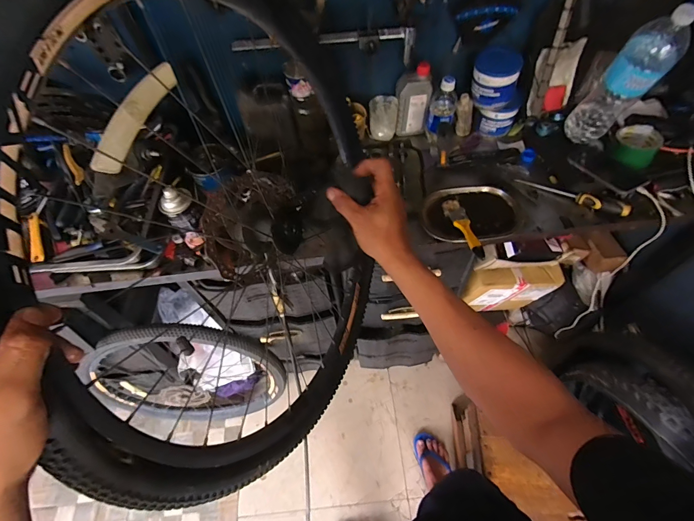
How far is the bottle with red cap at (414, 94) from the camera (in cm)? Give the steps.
Edge pixels: (419, 62), (418, 134)
Real size across the line of sight ≈ 18.1 cm
Size in the image = √((419 - 418)² + (134 - 62)²) = 72 px
Focal length ≈ 350 px
Depth = focal length · real size / size in the image = 350 · 18.1 / 72 = 88.0 cm
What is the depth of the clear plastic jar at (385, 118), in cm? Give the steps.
Edge pixels: (383, 95), (383, 141)
Real size across the line of sight ≈ 12.1 cm
Size in the image = 141 - 95 = 46 px
Depth = focal length · real size / size in the image = 350 · 12.1 / 46 = 92.1 cm
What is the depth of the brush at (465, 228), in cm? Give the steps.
Edge pixels: (443, 202), (484, 257)
Real size across the line of sight ≈ 14.7 cm
Size in the image = √((484 - 443)² + (257 - 202)²) = 69 px
Depth = focal length · real size / size in the image = 350 · 14.7 / 69 = 74.6 cm
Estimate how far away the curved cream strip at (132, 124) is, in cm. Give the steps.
Edge pixels: (168, 62), (98, 172)
Real size across the line of sight ≈ 11.6 cm
Size in the image = √((168 - 98)² + (172 - 62)²) = 130 px
Depth = focal length · real size / size in the image = 350 · 11.6 / 130 = 31.2 cm
